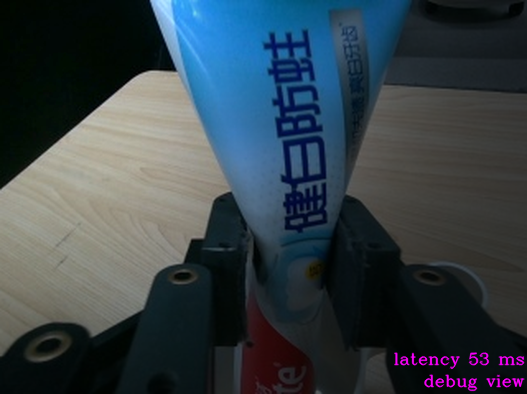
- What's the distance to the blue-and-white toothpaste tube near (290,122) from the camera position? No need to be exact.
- 7 centimetres
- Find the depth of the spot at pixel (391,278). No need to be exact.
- 8 centimetres
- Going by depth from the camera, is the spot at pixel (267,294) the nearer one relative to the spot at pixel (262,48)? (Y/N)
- N
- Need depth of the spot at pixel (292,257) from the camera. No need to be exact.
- 8 centimetres
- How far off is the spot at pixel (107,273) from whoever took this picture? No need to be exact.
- 28 centimetres
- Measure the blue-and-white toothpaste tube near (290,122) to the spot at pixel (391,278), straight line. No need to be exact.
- 4 centimetres
